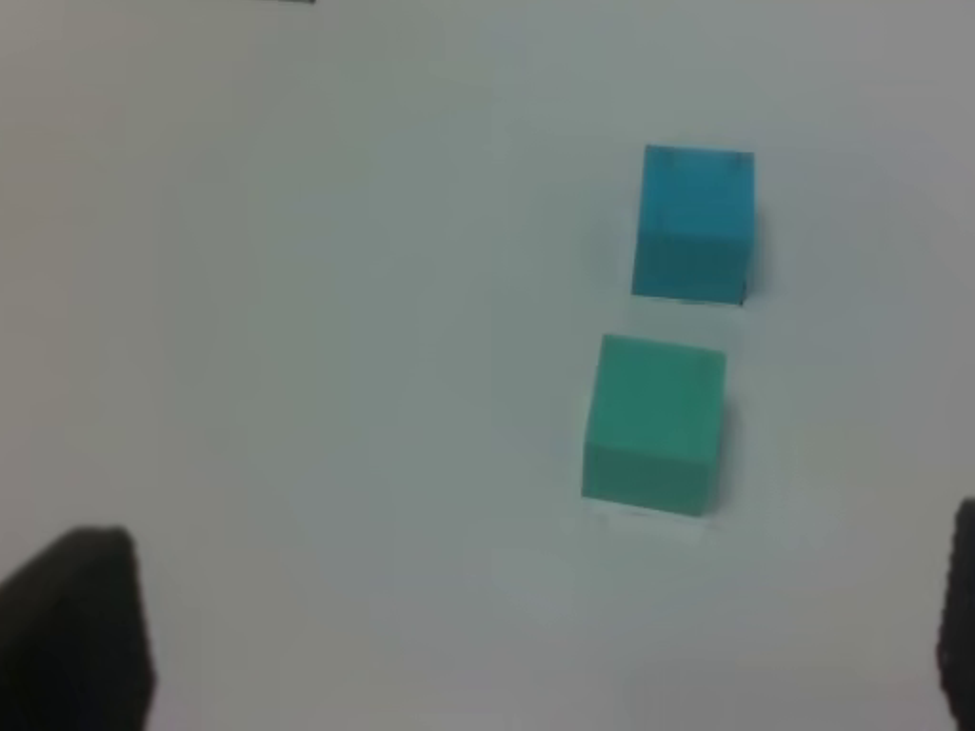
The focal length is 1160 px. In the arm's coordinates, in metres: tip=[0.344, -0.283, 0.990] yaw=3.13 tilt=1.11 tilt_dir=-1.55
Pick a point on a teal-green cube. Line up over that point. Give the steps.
Teal-green cube: pixel (652, 423)
Going straight down, the gripper lands: below the image
Offset right in the image ≈ 0.041 m
Offset up in the image ≈ 0.142 m
Image right, in the arm's axes = (cos(yaw), sin(yaw)) = (cos(3.13), sin(3.13)) = (-1.000, 0.012)
Image up, in the arm's axes = (-sin(yaw), cos(yaw)) = (-0.012, -1.000)
Move = offset right * image right + offset up * image up = 0.041 * (-1.000, 0.012) + 0.142 * (-0.012, -1.000) = (-0.043, -0.142) m
New position = tip + move = (0.344, -0.283) + (-0.043, -0.142) = (0.301, -0.425) m
Length of the move = sqrt((-0.043)^2 + (-0.142)^2) = 0.148 m
Lined up already (within 0.02 m)? 0.148 >= 0.02, so no
